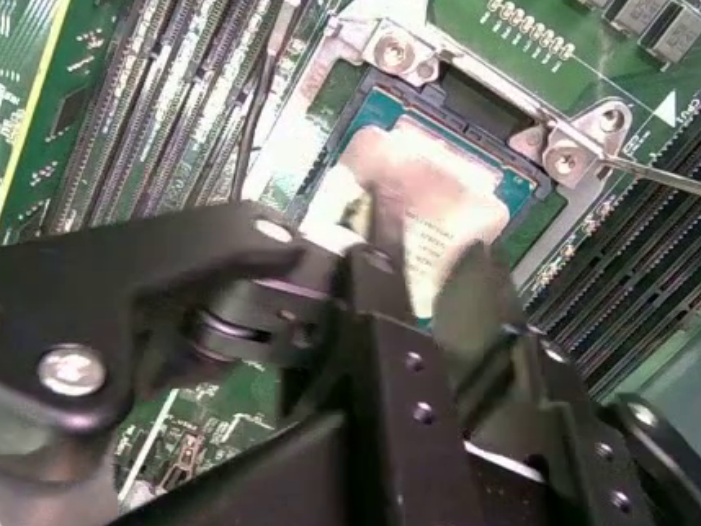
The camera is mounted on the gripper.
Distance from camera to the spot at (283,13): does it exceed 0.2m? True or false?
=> false
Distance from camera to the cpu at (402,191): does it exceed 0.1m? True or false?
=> true
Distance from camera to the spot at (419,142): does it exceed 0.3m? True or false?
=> false
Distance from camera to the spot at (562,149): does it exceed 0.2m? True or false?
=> false
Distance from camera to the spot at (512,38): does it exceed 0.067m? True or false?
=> true
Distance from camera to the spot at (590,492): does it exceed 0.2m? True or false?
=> false
